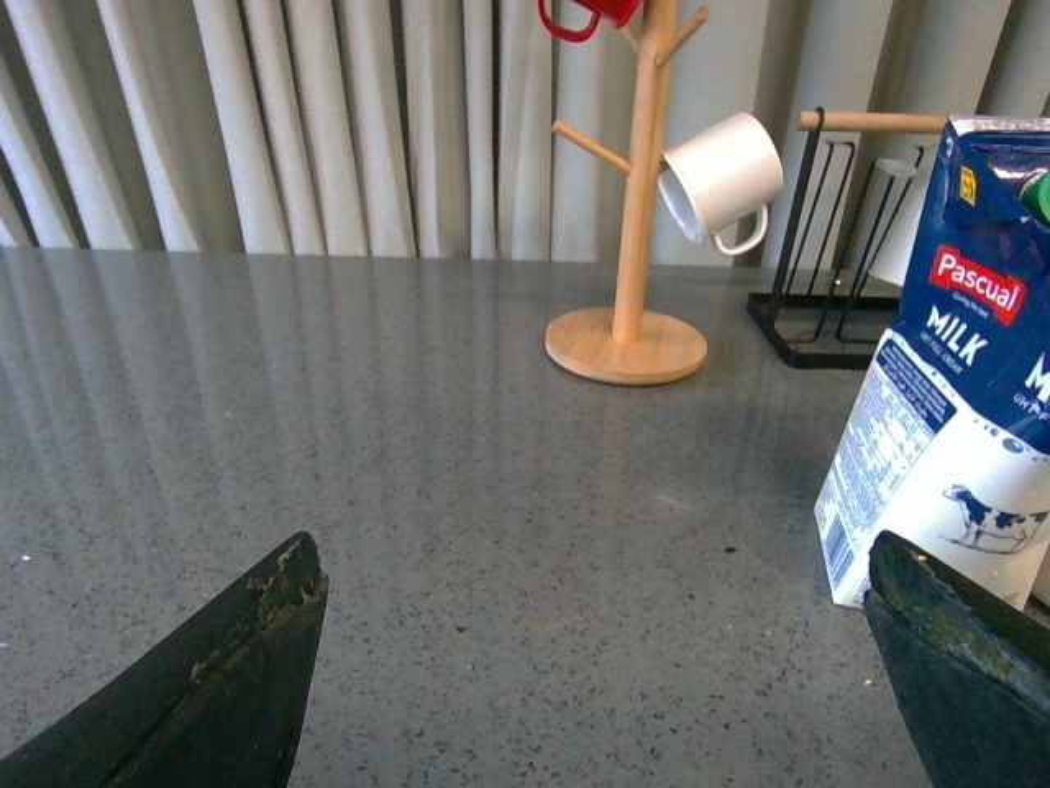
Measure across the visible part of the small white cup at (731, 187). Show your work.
Actual span ≈ 8.5 cm
Opposite edges: (675, 218), (780, 161)
Span in pixels = √((780 − 675)² + (218 − 161)²) = 119 px
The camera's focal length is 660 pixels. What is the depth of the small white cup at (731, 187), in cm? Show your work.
Distance = focal length × actual span ÷ span in pixels = 660 × 8.5 ÷ 119 = 47.1 cm
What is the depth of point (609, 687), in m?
0.26
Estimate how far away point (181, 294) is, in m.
0.61
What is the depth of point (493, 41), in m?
0.62
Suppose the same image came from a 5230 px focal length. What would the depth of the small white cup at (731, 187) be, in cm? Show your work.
Distance = focal length × actual span ÷ span in pixels = 5230 × 8.5 ÷ 119 = 373.6 cm
